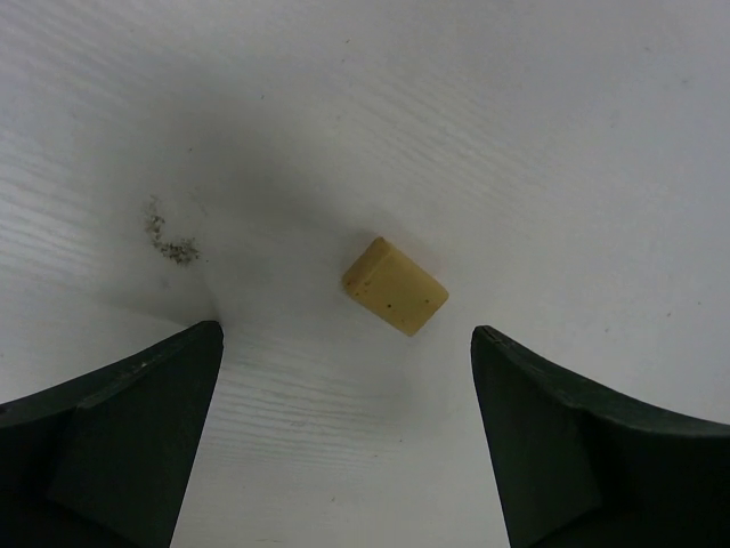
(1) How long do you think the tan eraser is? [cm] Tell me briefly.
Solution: The longest measurement of the tan eraser is around 3.4 cm.
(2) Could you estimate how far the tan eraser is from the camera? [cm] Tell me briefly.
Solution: The camera sees the tan eraser at a depth of 15.0 cm.
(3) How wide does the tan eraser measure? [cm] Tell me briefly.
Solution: In reality, the tan eraser is 2.3 cm wide.
